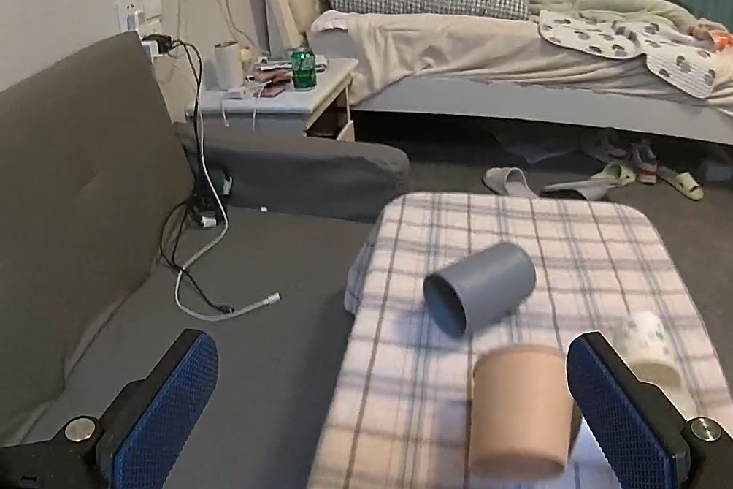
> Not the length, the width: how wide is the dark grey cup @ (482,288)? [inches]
2.8 in
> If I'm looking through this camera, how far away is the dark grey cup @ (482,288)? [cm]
41.5 cm
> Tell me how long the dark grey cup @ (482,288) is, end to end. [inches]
4.6 in
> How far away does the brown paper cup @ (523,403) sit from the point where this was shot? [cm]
28.8 cm
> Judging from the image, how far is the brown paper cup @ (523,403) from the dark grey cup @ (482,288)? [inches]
5.6 in
